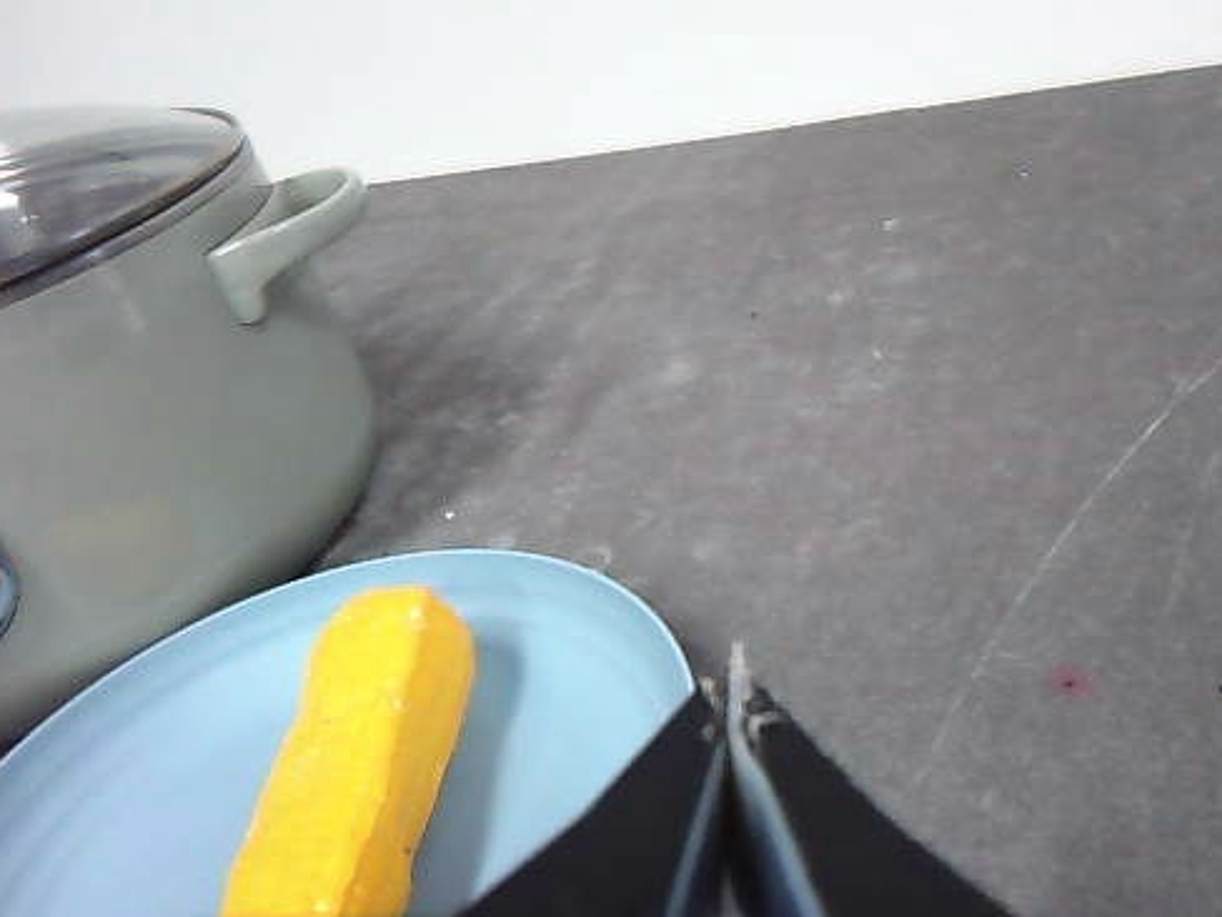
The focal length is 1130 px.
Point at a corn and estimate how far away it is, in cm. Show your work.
Pixel: (351, 785)
Edge pixels: (285, 744), (436, 790)
Apparent span = √((436 - 285)² + (790 - 744)²) = 158 px
Physical span ≈ 3.8 cm
Distance = focal length × physical span / apparent span = 1130 × 3.8 / 158 = 27.2 cm
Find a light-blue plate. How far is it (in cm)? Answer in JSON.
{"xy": [96, 840], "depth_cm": 30.3}
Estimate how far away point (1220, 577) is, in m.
0.310
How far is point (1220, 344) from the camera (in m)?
0.409
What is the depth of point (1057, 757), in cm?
27.1
